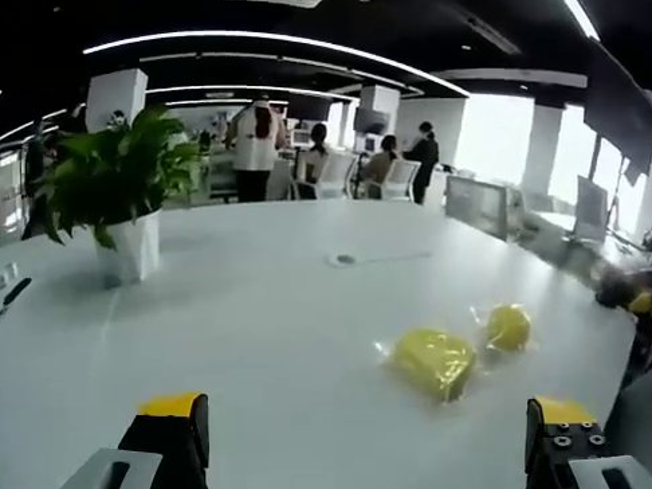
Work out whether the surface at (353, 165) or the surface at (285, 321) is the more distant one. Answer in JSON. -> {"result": "surface at (353, 165)"}
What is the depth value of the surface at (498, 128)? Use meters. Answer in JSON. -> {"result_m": 4.23}
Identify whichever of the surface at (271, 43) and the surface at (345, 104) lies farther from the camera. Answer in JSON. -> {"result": "surface at (345, 104)"}
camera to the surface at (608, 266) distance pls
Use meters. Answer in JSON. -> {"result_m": 0.56}
